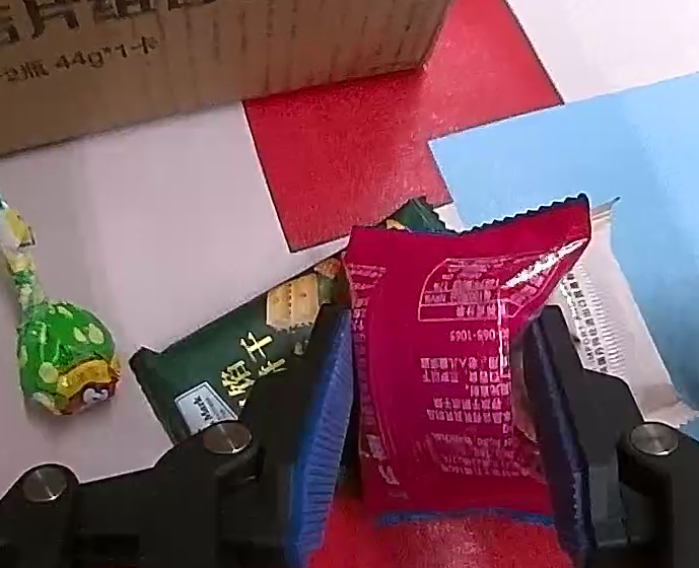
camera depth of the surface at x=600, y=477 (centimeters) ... 8
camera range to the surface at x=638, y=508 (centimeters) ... 7
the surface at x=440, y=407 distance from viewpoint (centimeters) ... 12
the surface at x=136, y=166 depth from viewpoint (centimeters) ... 16
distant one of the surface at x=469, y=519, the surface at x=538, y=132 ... surface at x=538, y=132
